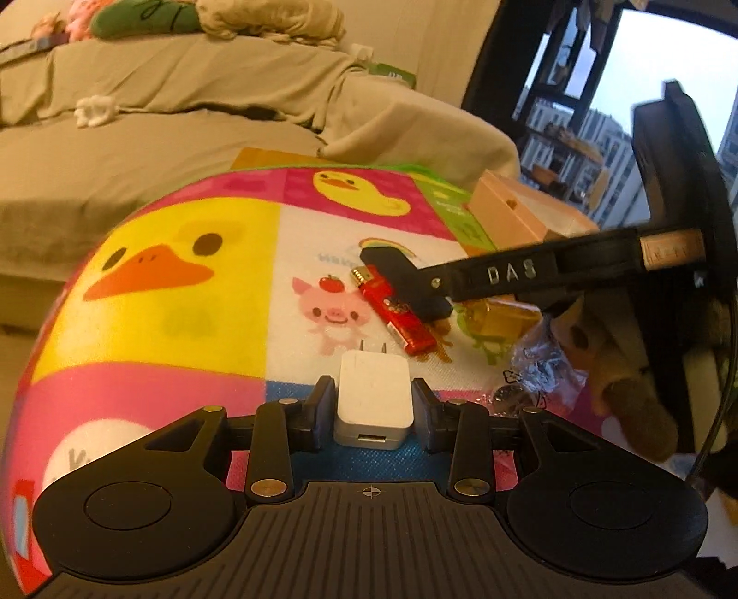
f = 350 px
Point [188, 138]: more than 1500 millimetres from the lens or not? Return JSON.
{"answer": false}
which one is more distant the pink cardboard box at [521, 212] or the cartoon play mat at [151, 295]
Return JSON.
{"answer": "pink cardboard box"}
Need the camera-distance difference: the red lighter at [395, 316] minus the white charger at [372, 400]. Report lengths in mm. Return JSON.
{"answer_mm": 89}
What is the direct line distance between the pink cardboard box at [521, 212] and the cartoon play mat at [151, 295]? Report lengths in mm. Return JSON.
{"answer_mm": 359}
